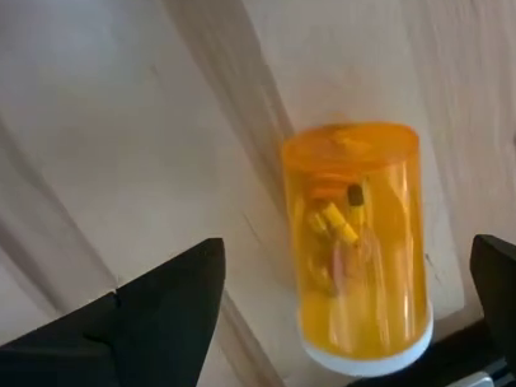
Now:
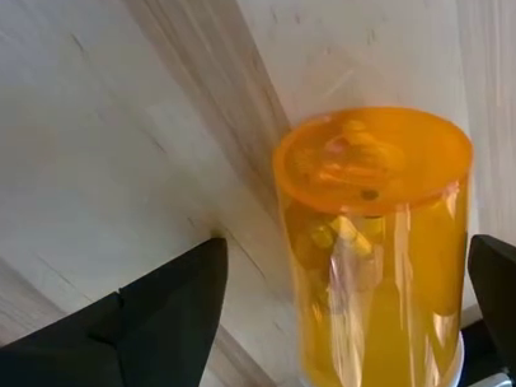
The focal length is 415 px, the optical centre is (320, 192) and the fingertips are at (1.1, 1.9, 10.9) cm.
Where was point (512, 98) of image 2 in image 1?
[463, 119]
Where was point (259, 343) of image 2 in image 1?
[268, 331]
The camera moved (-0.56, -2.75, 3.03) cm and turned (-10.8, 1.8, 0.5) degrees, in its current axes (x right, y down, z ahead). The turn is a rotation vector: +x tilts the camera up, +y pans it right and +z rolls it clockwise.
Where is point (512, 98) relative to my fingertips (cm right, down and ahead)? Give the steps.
Same point in image 1: (463, 119)
Lens distortion: small
Without the rotation = (463, 119) rotated by (10.8, -1.8, -0.5) degrees = (455, 35)
Shift in y = 35 - 98 = -63 px
Pixels from centre = 35 - 192 = -157 px
Depth = (focal length · move down - pixels from centre · move ahead) / shift = (415 · (-2.75) - (-157) · 3.03) / (-63) = (-1141.25 - (-475.71)) / (-63) = -665.54 / (-63) = 10.6 cm
Right of the camera = (x - centre x) · depth / focal length = (512 - 320) · 10.6 / 415 = 4.9 cm
Down from the camera = (y - centre y) · depth / focal length = (98 - 192) · 10.6 / 415 = -2.4 cm
From the fingertips = (right, down, depth) - fingertips = (4.9, -2.4, 10.6) - (1.1, 1.9, 10.9) = (3.8, -4.3, -0.3) cm
If I closed now, would that point be between the fingertips? no
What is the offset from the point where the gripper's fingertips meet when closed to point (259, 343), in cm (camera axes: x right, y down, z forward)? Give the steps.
Same point in image 1: (268, 331)
Lens distortion: small
Without the rotation = (268, 331) rotated by (10.8, -1.8, -0.5) degrees = (258, 249)
Shift in y = 249 - 343 = -94 px
Pixels from centre = 249 - 192 = 57 px
Depth = (focal length · move down - pixels from centre · move ahead) / shift = (415 · (-2.75) - 57 · 3.03) / (-94) = (-1141.25 - 172.71) / (-94) = -1313.96 / (-94) = 14.0 cm
Right of the camera = (x - centre x) · depth / focal length = (259 - 320) · 14.0 / 415 = -2.1 cm
Down from the camera = (y - centre y) · depth / focal length = (343 - 192) · 14.0 / 415 = 5.1 cm
From the fingertips = (right, down, depth) - fingertips = (-2.1, 5.1, 14.0) - (1.1, 1.9, 10.9) = (-3.2, 3.2, 3.1) cm
If I closed now, would that point be between the fingertips? no
